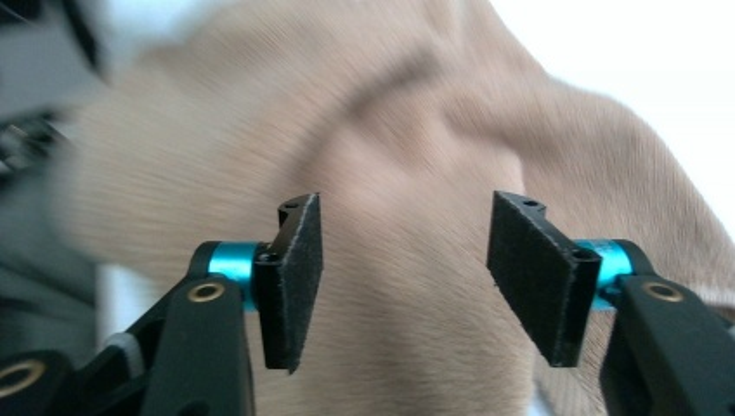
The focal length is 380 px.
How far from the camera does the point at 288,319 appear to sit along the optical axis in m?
0.074

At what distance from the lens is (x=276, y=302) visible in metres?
0.072

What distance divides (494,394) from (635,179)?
143mm

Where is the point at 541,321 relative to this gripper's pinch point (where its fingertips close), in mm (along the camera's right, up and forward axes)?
(29, -18, -31)

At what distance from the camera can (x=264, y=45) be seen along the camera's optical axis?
245 millimetres

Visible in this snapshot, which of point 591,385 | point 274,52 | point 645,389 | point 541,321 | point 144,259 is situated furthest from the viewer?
point 274,52

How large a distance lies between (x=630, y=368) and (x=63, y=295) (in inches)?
14.56

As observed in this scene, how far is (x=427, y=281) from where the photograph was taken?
18.0 cm

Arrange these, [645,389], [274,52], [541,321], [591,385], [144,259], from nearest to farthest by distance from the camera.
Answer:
[645,389] → [541,321] → [591,385] → [144,259] → [274,52]

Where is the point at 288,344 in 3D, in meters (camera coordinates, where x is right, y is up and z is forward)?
(-0.016, -0.027, 0.075)

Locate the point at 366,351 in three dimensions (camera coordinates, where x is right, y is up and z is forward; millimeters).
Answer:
(0, -65, 172)

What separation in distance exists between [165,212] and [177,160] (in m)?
0.032

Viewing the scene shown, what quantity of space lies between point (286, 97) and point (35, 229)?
25.1 centimetres

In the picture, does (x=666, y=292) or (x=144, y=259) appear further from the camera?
(x=144, y=259)

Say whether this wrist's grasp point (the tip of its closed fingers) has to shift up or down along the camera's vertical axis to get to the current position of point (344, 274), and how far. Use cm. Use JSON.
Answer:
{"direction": "down", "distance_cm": 2.7}

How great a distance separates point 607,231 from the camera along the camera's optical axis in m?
0.199

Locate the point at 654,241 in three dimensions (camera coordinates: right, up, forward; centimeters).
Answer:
(14.8, -1.8, 19.3)

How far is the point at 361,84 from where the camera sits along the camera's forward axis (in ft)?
0.788

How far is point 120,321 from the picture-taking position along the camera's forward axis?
0.181 metres

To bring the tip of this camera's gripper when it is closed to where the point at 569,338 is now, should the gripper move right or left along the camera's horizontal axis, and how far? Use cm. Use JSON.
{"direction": "right", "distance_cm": 3.2}

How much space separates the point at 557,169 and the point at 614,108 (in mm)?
57

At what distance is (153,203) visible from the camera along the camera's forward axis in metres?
0.206

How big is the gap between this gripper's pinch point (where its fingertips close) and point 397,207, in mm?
88

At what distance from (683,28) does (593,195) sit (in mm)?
180

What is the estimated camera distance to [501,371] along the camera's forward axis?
159mm

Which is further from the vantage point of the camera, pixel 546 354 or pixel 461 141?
pixel 461 141

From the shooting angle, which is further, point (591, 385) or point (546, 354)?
point (591, 385)
